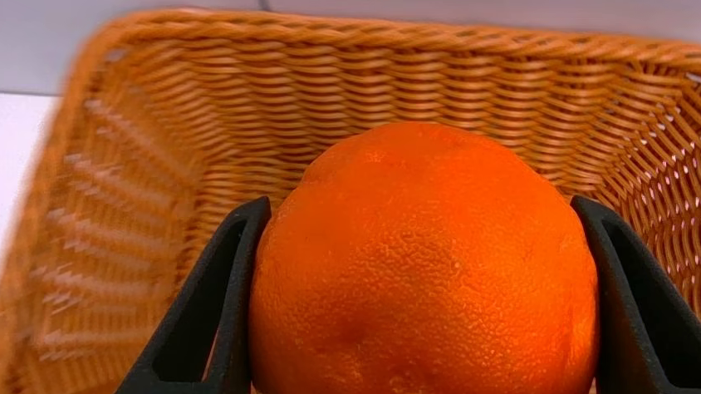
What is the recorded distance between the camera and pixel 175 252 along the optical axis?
0.29 m

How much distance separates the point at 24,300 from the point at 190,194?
110mm

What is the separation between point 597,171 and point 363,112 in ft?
0.43

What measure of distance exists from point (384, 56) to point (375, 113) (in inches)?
1.53

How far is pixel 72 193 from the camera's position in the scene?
0.24m

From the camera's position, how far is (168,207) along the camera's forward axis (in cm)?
29.4

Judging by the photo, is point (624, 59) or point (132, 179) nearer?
point (624, 59)

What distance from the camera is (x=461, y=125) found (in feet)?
0.93

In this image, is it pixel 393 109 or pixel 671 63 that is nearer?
pixel 671 63

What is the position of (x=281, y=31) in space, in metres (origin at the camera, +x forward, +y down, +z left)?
(0.251, -0.074, 0.031)

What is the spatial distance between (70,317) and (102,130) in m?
0.09

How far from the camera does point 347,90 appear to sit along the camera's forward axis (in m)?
0.27

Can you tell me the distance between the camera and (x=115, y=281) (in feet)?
0.84

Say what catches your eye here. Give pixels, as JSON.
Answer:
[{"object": "round orange fruit", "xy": [420, 303]}]

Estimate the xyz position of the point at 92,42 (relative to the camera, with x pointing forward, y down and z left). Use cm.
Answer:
(25.9, -7.0, 11.9)

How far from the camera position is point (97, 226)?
251 mm

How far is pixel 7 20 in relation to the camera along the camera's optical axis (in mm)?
304

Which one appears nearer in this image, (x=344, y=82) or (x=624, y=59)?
(x=624, y=59)
